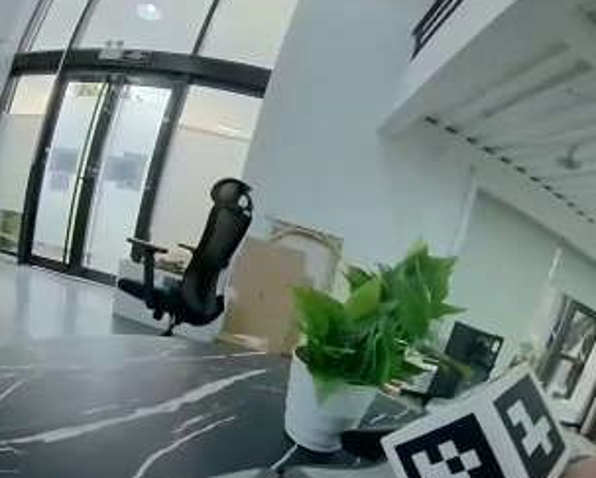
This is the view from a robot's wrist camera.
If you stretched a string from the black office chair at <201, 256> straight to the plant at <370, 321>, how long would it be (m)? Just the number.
1.38
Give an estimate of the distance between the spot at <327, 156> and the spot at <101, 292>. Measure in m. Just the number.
2.77
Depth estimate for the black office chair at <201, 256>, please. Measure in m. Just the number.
1.54
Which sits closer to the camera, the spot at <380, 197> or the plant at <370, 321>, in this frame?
plant at <370, 321>
